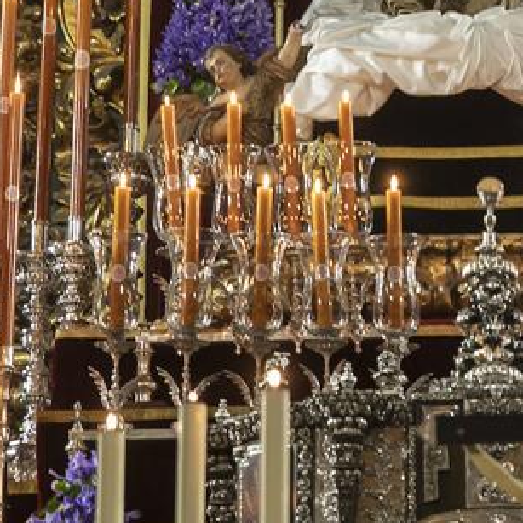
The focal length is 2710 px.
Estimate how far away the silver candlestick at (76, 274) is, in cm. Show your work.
Edge pixels: (74, 221), (73, 327)
Physical size: about 36.6 cm
Apparent size = sqrt((74 - 73)^2 + (327 - 221)^2) = 106 px
Distance = focal length * physical size / apparent size = 2710 * 36.6 / 106 = 935.7 cm
